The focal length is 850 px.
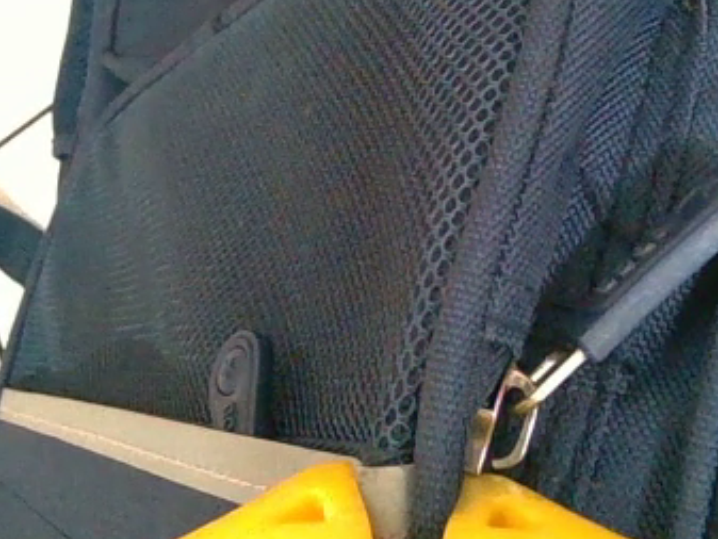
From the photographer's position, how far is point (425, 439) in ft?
0.28

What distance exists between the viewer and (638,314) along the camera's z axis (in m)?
0.10

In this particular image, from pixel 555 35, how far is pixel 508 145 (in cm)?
1.6

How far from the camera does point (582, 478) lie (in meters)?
0.10

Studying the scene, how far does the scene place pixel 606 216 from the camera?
0.10 metres

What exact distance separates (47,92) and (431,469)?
0.35 metres

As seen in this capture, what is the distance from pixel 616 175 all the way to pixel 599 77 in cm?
1.3

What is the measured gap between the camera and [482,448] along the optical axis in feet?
0.29

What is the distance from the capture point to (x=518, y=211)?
3.65 inches

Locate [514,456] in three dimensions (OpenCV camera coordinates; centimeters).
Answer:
(1.7, 2.0, 9.2)

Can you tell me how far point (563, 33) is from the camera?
9.8 cm

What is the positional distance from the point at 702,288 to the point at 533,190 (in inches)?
1.10

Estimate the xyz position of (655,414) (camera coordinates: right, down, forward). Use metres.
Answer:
(0.036, 0.017, 0.102)

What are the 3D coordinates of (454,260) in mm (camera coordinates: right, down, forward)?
(10, -1, 92)

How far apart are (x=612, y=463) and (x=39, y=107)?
350 millimetres

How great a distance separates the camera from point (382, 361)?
0.10 meters

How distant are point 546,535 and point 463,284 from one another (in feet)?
0.09

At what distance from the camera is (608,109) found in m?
0.10
